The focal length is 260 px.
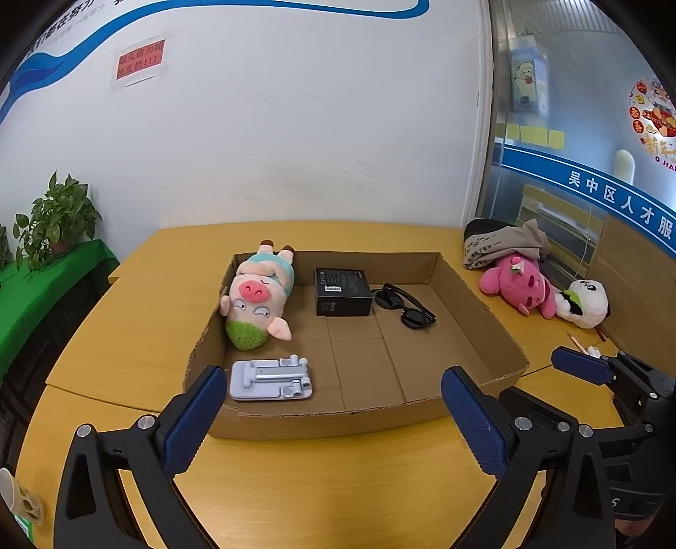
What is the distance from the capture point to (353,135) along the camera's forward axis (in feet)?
2.640

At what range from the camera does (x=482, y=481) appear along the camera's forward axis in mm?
213

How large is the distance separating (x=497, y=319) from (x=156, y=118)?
1170 millimetres

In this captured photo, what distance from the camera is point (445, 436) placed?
27.5cm

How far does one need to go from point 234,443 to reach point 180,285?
41.3cm

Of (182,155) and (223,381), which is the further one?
(182,155)

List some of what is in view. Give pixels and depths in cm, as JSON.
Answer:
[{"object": "desk", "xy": [127, 338], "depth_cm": 36.6}, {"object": "black box", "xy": [342, 292], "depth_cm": 45.9}, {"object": "shallow cardboard box", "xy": [499, 334], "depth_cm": 35.1}, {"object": "plush pig", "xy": [258, 296], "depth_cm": 35.0}, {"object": "grey phone stand", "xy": [271, 378], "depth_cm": 31.2}]

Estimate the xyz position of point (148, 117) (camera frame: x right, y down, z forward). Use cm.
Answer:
(-69.0, -64.5, 60.8)

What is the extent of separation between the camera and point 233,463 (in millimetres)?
233

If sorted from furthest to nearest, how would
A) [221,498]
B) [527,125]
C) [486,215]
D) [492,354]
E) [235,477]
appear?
[486,215] → [527,125] → [492,354] → [235,477] → [221,498]

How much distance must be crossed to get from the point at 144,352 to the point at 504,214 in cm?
129.4

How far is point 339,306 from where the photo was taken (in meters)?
0.455

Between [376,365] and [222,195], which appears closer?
[376,365]

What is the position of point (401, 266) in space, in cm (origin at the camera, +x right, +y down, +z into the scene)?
(14.8, -5.4, 55.4)

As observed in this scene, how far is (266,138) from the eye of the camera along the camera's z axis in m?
0.766

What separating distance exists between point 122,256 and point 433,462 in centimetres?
130.1

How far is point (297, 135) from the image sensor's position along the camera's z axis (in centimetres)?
77.8

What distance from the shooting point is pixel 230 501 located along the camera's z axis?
0.191m
